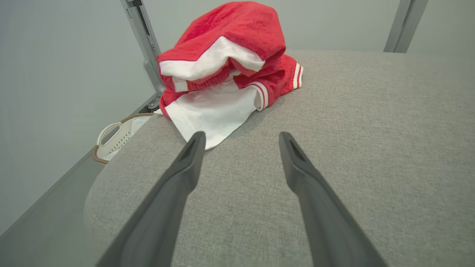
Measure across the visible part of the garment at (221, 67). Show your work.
Real size ≈ 15.3 cm
Edge pixels: (191, 23), (252, 111)
Size in pixels = sqrt((252 - 191)^2 + (111 - 23)^2) = 107 px
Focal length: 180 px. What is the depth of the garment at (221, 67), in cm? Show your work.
Depth = focal length * real size / size in pixels = 180 * 15.3 / 107 = 25.7 cm
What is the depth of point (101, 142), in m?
0.654
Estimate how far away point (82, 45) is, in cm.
62.5
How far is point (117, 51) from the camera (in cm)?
75.2
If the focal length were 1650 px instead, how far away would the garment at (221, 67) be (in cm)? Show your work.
Depth = focal length * real size / size in pixels = 1650 * 15.3 / 107 = 235.9 cm
